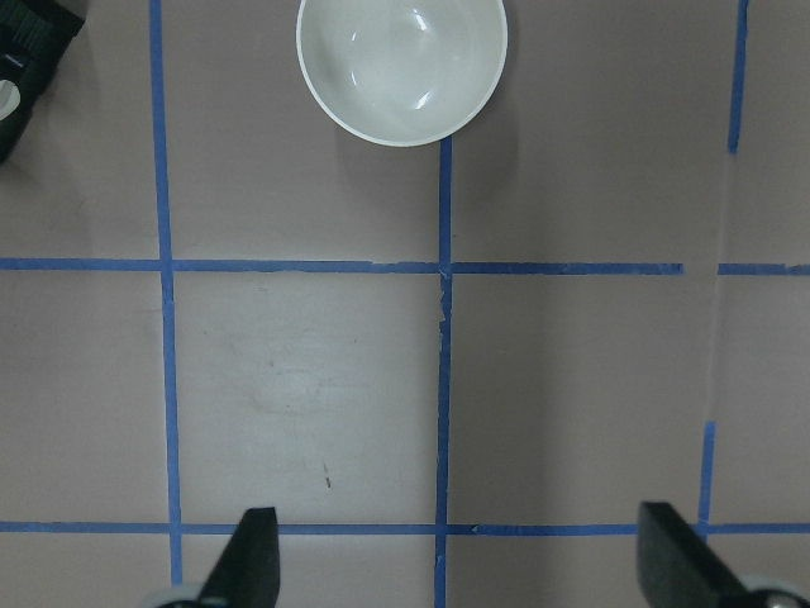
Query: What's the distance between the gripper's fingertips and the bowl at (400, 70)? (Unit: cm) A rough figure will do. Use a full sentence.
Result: Distance from the claw tips to the bowl at (400, 70) is estimated at 42 cm.
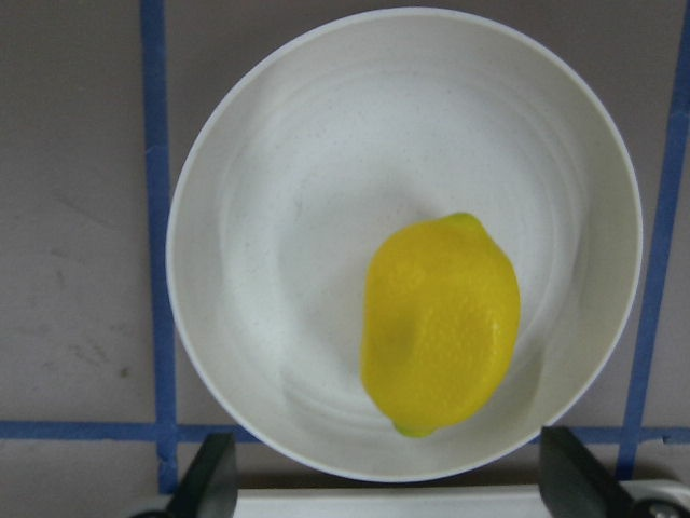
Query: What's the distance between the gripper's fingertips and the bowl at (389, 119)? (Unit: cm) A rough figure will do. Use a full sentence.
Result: Distance from the claw tips to the bowl at (389, 119) is estimated at 13 cm.
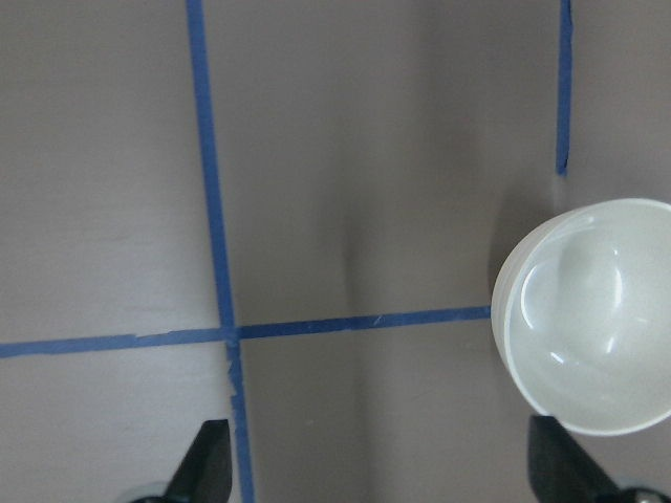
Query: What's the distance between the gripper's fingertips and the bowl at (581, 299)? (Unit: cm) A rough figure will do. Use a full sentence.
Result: Distance from the claw tips to the bowl at (581, 299) is estimated at 26 cm.
